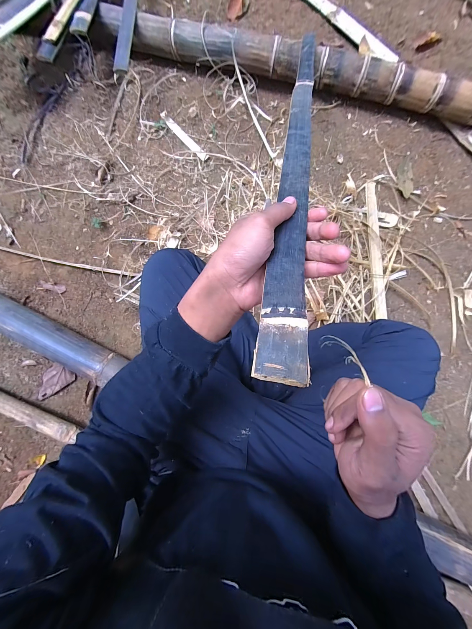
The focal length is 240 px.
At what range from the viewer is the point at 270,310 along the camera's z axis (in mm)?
187

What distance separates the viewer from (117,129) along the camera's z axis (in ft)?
2.33

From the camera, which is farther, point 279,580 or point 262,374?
point 279,580

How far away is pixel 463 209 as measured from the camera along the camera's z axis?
661mm

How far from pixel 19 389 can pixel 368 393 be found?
885 mm

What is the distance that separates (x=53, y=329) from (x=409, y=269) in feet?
3.15

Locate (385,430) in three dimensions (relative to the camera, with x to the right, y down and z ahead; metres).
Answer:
(0.099, 0.077, 0.155)

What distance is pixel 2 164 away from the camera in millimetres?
726

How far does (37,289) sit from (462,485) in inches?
49.29

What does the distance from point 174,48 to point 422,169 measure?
78.7cm

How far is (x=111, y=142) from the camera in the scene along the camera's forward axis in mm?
701

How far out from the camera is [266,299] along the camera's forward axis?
0.19 meters

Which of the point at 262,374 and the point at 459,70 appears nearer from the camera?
the point at 262,374

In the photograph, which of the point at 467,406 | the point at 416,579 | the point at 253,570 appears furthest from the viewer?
the point at 467,406

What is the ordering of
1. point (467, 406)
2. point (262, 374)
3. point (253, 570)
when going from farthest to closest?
point (467, 406) > point (253, 570) > point (262, 374)

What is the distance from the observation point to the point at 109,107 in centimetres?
71.9

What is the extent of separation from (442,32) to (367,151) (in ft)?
1.54

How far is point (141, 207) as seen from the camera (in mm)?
690

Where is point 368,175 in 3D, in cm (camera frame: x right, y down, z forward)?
(37.3, -39.2, 66.5)

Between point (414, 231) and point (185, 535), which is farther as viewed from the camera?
point (414, 231)

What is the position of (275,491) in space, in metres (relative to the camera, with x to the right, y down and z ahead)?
(0.048, 0.217, 0.287)

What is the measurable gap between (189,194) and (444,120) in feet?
2.41

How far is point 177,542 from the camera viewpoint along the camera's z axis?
207 mm
